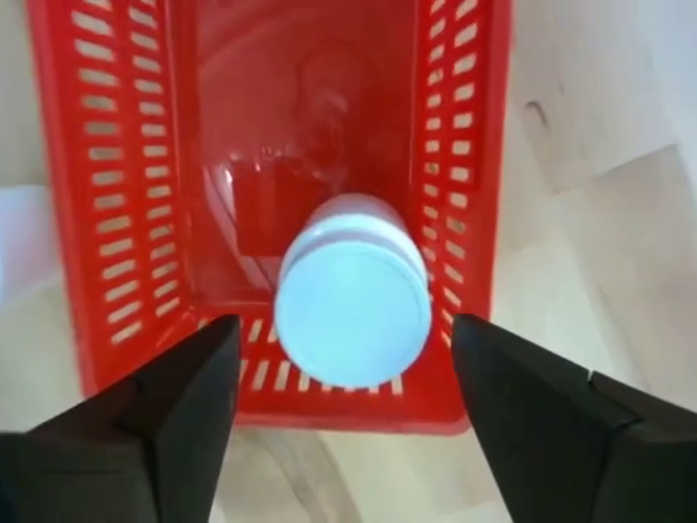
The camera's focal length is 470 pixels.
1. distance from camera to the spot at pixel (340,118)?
approx. 16.7 cm
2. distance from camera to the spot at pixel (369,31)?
approx. 16.0 cm
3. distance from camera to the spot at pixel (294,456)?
approx. 20.1 cm
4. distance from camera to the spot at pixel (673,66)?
approx. 16.1 cm
